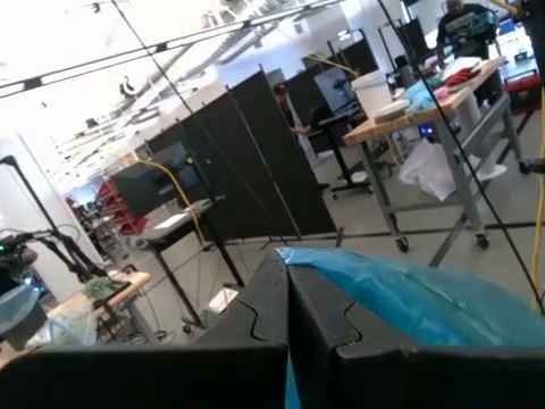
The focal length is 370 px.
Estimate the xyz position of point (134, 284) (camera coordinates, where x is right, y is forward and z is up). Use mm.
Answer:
(-831, 2170, -482)

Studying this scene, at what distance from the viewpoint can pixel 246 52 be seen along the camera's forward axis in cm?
472.0

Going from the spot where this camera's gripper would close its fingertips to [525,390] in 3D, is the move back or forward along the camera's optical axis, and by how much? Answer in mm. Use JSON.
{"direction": "back", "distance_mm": 72}

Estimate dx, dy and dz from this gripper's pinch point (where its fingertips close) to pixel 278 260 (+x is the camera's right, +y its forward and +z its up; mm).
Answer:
(-4, -13, 5)

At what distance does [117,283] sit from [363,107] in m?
2.154

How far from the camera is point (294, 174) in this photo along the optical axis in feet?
11.709

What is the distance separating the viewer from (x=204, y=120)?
3912 mm

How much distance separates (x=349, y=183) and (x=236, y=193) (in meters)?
1.378

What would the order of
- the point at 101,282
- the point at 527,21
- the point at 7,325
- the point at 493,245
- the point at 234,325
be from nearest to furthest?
the point at 234,325
the point at 527,21
the point at 7,325
the point at 101,282
the point at 493,245

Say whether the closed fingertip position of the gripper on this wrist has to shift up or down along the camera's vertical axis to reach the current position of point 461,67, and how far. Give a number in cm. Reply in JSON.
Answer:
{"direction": "up", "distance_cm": 103.7}

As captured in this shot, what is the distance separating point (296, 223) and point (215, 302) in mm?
1201

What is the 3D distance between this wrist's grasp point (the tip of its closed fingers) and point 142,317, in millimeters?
2583

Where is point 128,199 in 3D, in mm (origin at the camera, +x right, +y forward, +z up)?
(-1041, 2619, 37)

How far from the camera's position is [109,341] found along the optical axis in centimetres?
221.3

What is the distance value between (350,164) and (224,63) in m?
2.049

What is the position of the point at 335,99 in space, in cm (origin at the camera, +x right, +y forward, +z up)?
(67.3, 399.0, 112.7)

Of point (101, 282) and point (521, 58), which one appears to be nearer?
point (101, 282)

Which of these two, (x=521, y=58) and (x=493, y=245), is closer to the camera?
(x=493, y=245)

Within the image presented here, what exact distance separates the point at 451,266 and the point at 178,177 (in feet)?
6.600

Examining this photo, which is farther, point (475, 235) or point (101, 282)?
point (475, 235)

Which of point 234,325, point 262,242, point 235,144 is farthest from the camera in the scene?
point 262,242

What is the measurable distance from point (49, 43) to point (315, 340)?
4.441 metres

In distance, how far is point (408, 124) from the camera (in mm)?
2394

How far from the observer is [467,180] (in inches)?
92.83

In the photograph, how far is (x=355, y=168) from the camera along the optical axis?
182.67 inches

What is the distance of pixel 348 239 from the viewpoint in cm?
353.0

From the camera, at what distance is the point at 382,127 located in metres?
2.541
